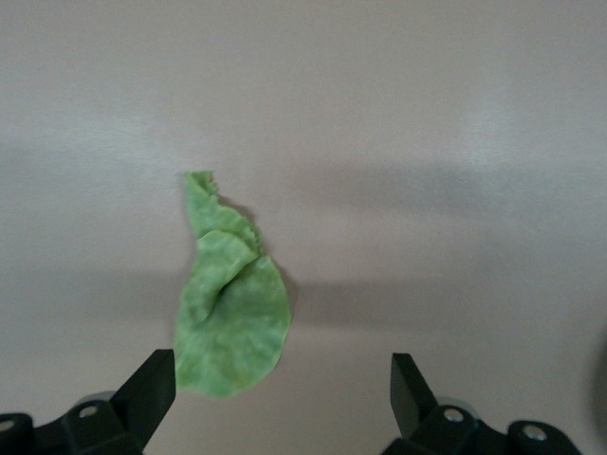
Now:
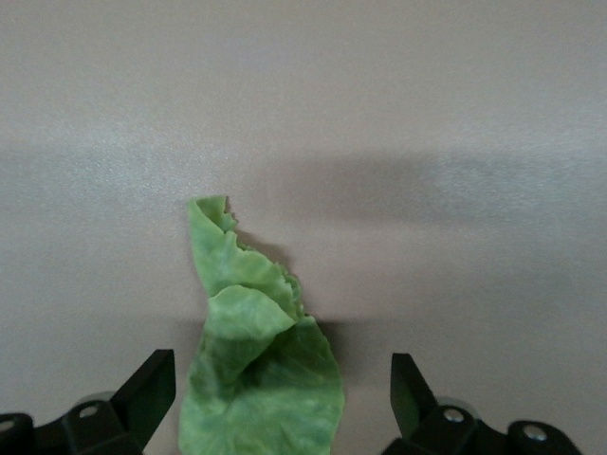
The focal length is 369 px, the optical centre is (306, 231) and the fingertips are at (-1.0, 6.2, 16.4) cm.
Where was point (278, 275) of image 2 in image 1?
[245, 225]
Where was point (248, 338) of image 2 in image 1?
[223, 267]
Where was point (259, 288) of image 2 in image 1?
[232, 232]
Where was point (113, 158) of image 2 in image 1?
[130, 142]
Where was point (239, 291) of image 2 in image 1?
[218, 234]
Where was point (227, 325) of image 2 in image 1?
[209, 258]
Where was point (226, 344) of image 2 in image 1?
[207, 272]
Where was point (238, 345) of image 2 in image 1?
[216, 272]
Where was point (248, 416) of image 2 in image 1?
[222, 323]
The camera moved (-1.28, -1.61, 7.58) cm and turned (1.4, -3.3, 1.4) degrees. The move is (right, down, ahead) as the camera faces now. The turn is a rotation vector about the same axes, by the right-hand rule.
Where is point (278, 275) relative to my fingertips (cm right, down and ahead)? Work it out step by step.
In image 1: (245, 225)
Lens distortion: small
Corrected for the turn = (245, 225) rotated by (-1.4, 3.3, -1.4) degrees = (267, 235)
Shift in y = 235 − 275 = -40 px
Pixels from centre = 235 − 231 = 4 px
Depth = (focal length × move down − pixels from centre × move ahead) / shift = (369 × (-1.61) − 4 × 7.58) / (-40) = (-594.09 − 30.32) / (-40) = -624.41 / (-40) = 15.6 cm
Right of the camera = (x − centre x) × depth / focal length = (278 − 306) × 15.6 / 369 = -1.2 cm
Down from the camera = (y − centre y) × depth / focal length = (275 − 231) × 15.6 / 369 = 1.9 cm
From the fingertips = (right, down, depth) − fingertips = (-1.2, 1.9, 15.6) − (-1.0, 6.2, 16.4) = (-0.2, -4.3, -0.8) cm
Between the fingers? no
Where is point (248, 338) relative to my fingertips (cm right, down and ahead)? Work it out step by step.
In image 1: (223, 267)
Lens distortion: small
Corrected for the turn = (223, 267) rotated by (-1.4, 3.3, -1.4) degrees = (246, 277)
Shift in y = 277 − 338 = -61 px
Pixels from centre = 277 − 231 = 46 px
Depth = (focal length × move down − pixels from centre × move ahead) / shift = (369 × (-1.61) − 46 × 7.58) / (-61) = (-594.09 − 348.68) / (-61) = -942.77 / (-61) = 15.5 cm
Right of the camera = (x − centre x) × depth / focal length = (248 − 306) × 15.5 / 369 = -2.4 cm
Down from the camera = (y − centre y) × depth / focal length = (338 − 231) × 15.5 / 369 = 4.5 cm
From the fingertips = (right, down, depth) − fingertips = (-2.4, 4.5, 15.5) − (-1.0, 6.2, 16.4) = (-1.4, -1.7, -0.9) cm
Between the fingers? maybe
